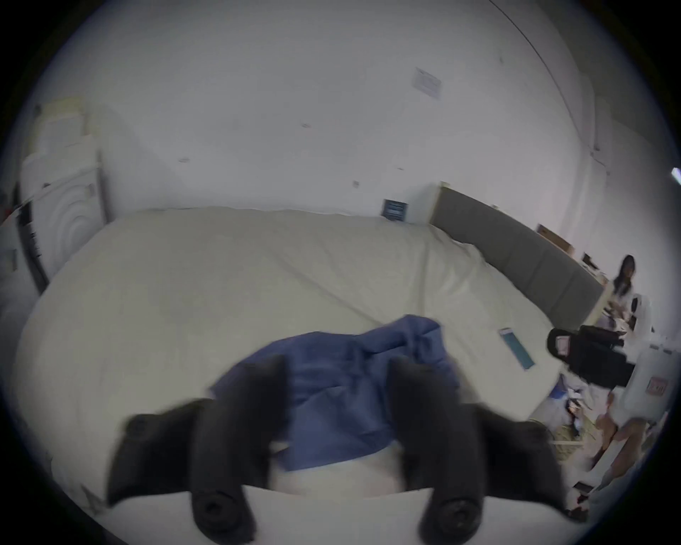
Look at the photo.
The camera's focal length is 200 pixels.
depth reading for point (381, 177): 113.6 cm.
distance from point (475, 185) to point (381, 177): 89.6 cm.
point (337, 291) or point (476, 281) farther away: Point (476, 281).
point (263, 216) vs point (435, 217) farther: Point (435, 217).
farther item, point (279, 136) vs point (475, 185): Point (475, 185).
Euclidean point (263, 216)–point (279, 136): 44.4 cm.
